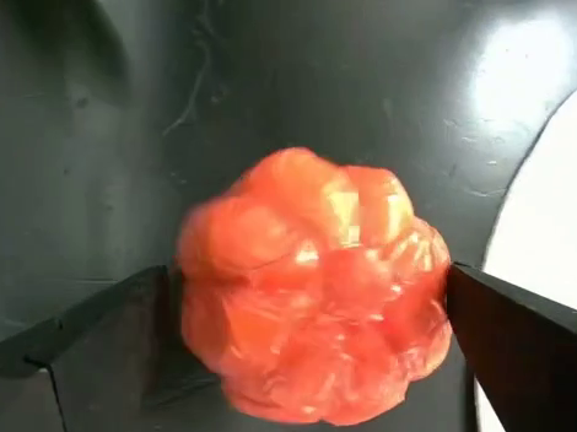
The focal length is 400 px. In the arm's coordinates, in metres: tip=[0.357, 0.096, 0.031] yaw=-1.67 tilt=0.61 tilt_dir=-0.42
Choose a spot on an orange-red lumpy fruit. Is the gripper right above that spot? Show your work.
Orange-red lumpy fruit: at (311, 289)
Going straight down, the gripper lands at: (316, 285)
Offset right in the picture ≈ -0.004 m
Offset up in the picture ≈ -0.001 m
Picture right, in the arm's axes = (cos(yaw), sin(yaw)) = (cos(-1.67), sin(-1.67)) = (-0.099, -0.995)
Picture up, in the arm's axes = (-sin(yaw), cos(yaw)) = (0.995, -0.099)
Move = offset right · picture right + offset up · picture up = -0.004 · (-0.099, -0.995) + (-0.001) · (0.995, -0.099) = (-0.001, 0.004) m
Target = tip + move = (0.357, 0.096) + (-0.001, 0.004) = (0.356, 0.100) m
Distance to move = √((-0.001)² + 0.004²) = 0.004 m
Lined up (within 0.02 m)? 0.004 < 0.02, so yes
